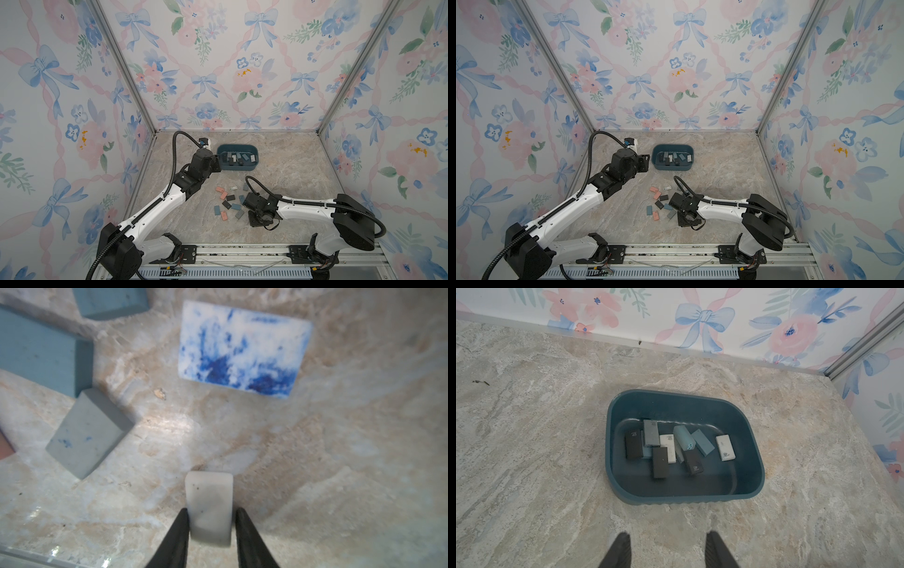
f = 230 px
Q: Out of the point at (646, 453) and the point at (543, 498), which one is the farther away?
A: The point at (646, 453).
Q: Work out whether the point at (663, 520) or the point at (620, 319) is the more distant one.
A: The point at (620, 319).
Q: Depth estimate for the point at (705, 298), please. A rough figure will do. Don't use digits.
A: Nineteen inches.
